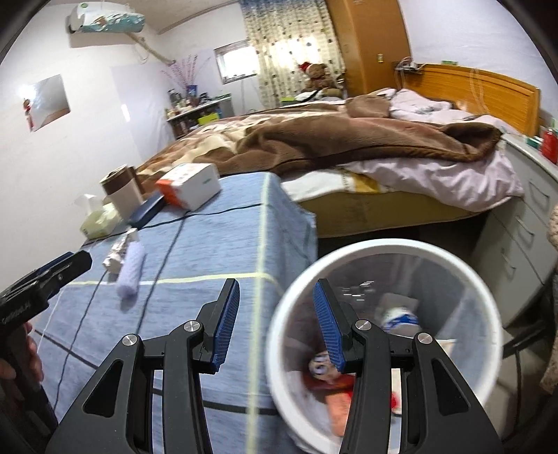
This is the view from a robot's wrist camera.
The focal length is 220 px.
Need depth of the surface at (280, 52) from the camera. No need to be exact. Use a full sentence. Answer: The picture puts the surface at (280, 52) at a depth of 1.9 m.
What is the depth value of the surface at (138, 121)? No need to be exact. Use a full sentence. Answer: The distance from the camera to the surface at (138, 121) is 1.6 m.
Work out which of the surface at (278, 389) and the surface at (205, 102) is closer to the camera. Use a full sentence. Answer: In this photo, of the surface at (278, 389) and the surface at (205, 102), the one closer to the camera is the surface at (278, 389).
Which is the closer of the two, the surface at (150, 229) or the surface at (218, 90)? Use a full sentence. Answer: Checking the surface at (150, 229) against the surface at (218, 90), the one with less depth is the surface at (150, 229).
